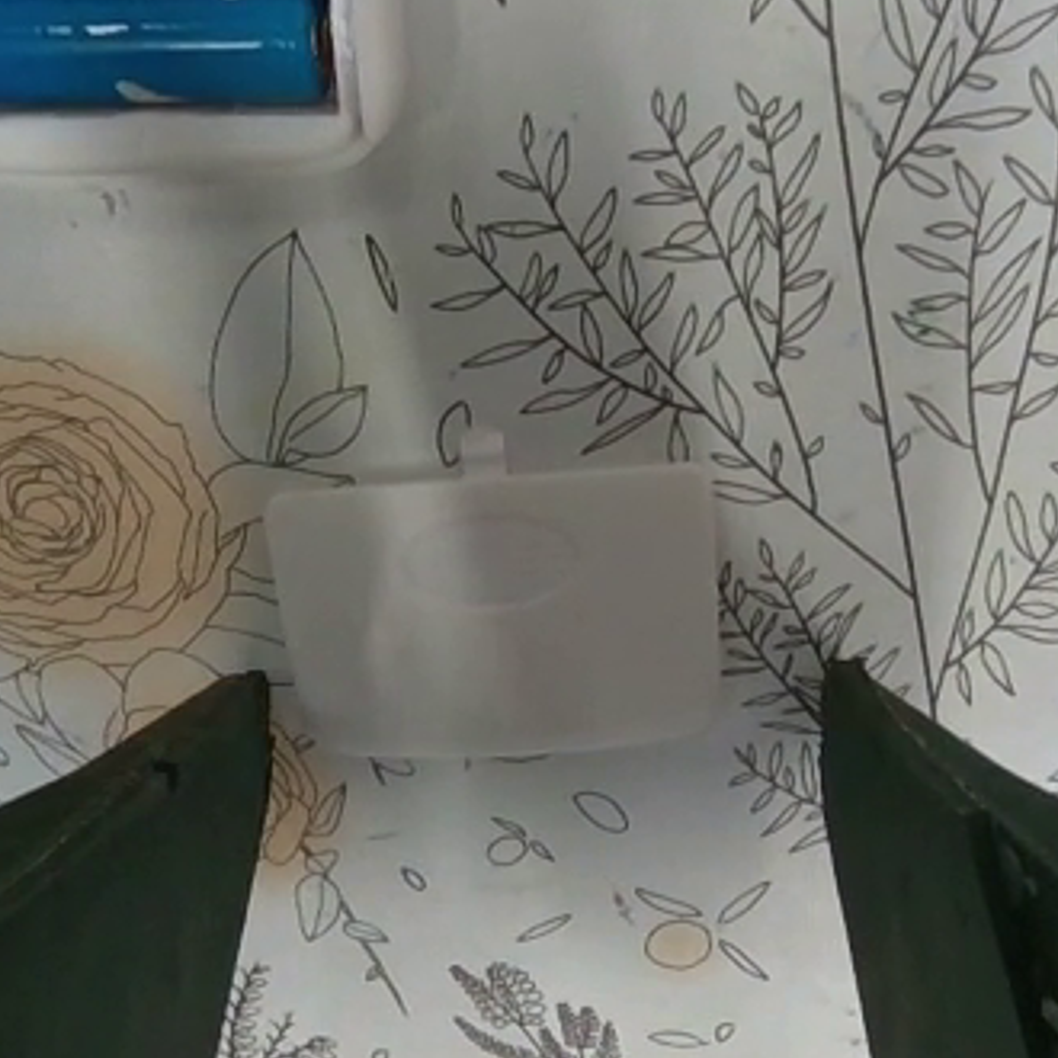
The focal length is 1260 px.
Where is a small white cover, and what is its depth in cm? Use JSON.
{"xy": [501, 613], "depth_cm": 14.7}
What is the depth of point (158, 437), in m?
0.14
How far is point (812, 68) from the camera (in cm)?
11.7
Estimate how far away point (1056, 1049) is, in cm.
7.9
